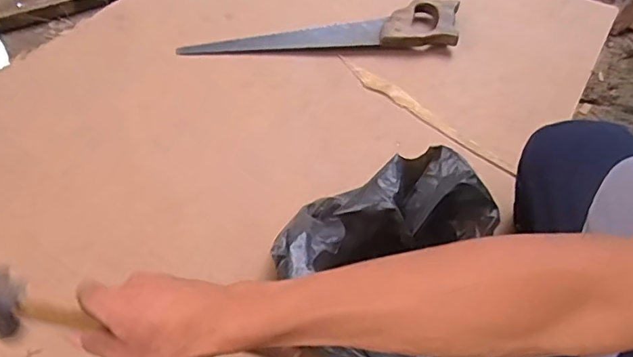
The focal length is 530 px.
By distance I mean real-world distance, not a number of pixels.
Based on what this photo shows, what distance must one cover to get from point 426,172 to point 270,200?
0.18m

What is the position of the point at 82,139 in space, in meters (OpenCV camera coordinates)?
(-0.278, -0.047, 0.624)

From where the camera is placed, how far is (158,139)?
638mm

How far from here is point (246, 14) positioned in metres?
0.82

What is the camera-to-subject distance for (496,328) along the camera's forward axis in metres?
0.34

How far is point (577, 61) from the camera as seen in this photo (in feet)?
2.70

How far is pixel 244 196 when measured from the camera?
1.968 feet

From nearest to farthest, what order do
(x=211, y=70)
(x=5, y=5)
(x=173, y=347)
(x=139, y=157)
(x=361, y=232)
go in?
(x=173, y=347) → (x=361, y=232) → (x=139, y=157) → (x=211, y=70) → (x=5, y=5)

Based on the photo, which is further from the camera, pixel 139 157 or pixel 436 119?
pixel 436 119

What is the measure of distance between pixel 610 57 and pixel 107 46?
1.28 meters

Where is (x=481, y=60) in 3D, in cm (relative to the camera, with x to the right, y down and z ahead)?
(24.4, -17.5, 79.3)

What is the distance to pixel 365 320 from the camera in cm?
35.1

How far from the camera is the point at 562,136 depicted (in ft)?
1.75

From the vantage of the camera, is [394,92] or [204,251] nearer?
[204,251]

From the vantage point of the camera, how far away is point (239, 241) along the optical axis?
56.3 cm

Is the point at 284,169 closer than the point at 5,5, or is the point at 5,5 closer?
the point at 284,169

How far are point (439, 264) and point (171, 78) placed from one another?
0.48m

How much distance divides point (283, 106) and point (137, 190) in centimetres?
21.0

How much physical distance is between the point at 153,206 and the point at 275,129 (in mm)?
176

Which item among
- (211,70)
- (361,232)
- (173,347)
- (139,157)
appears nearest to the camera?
(173,347)

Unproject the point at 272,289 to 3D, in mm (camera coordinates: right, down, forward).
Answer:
(-31, 78, 379)

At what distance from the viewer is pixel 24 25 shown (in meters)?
1.19

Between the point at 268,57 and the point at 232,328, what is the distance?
44.2cm
